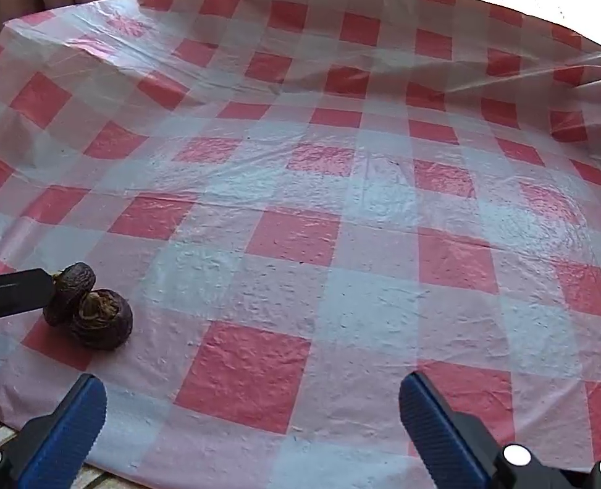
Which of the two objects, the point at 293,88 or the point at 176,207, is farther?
the point at 293,88

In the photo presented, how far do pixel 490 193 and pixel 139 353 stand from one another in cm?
31.0

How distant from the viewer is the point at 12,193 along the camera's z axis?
0.305 meters

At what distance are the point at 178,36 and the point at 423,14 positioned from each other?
383mm

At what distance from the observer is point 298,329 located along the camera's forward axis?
0.669ft

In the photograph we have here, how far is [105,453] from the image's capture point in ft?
0.462

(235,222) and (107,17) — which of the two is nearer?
(235,222)

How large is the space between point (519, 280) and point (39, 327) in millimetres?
321

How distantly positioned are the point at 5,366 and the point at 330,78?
50.4 cm

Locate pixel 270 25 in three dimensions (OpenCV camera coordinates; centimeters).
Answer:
(-3.6, -34.6, 52.8)

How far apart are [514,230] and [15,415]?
14.49 inches

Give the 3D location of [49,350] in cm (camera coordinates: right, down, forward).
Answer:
(-14.8, 6.2, 18.3)

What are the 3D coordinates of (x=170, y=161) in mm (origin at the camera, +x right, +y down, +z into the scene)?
(-125, -83, 352)

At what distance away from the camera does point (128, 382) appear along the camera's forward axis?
0.570 ft

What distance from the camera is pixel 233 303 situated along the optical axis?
217 mm

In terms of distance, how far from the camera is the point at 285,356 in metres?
0.191

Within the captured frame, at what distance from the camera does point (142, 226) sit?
273mm

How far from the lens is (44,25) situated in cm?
34.8

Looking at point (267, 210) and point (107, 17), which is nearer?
point (267, 210)

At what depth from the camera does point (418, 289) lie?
228 millimetres

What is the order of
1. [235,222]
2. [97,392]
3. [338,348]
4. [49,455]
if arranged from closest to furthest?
[49,455] → [97,392] → [338,348] → [235,222]

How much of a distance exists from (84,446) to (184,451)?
0.078m

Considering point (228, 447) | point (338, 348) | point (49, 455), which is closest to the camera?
point (49, 455)
